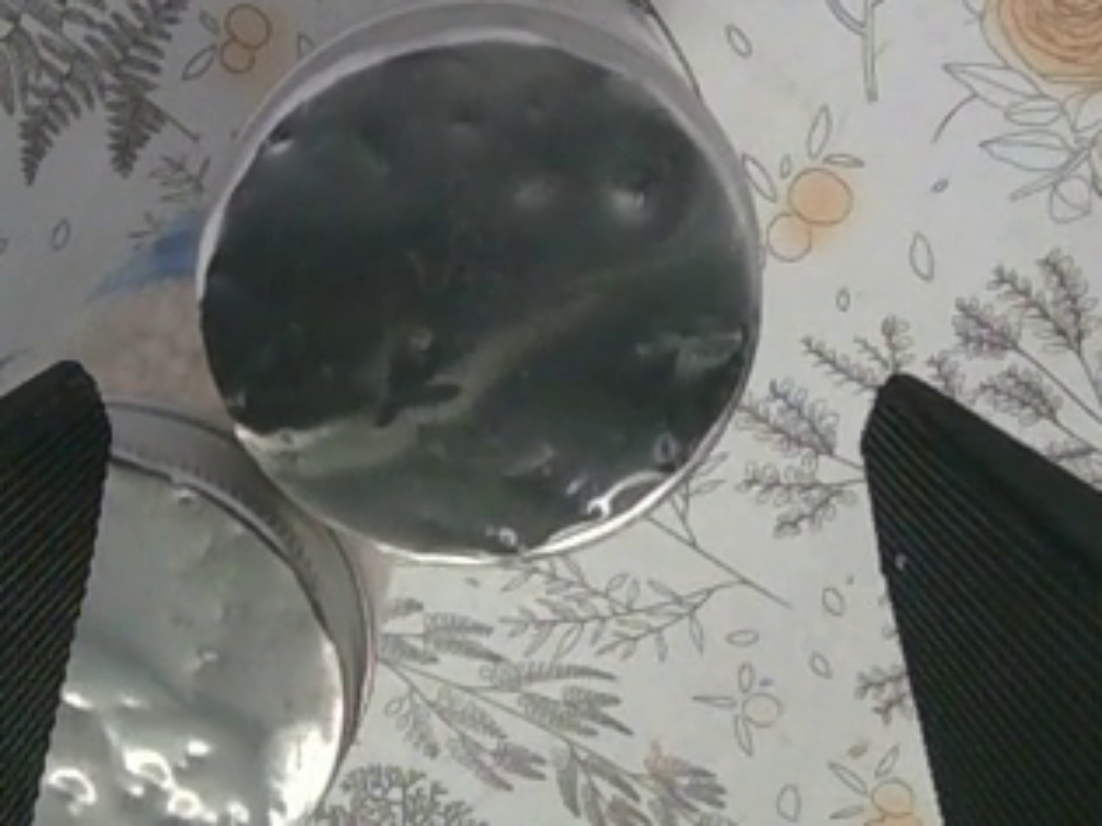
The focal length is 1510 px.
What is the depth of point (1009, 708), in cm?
10.8
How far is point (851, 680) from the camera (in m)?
0.323
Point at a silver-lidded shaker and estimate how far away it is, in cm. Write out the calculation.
Location: (481, 292)
Edges: (197, 278), (757, 278)
Span in pixels = 757 − 197 = 560 px
True span ≈ 5.5 cm
Distance = focal length × true span / span in pixels = 1510 × 5.5 / 560 = 14.8 cm
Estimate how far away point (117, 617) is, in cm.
15.6
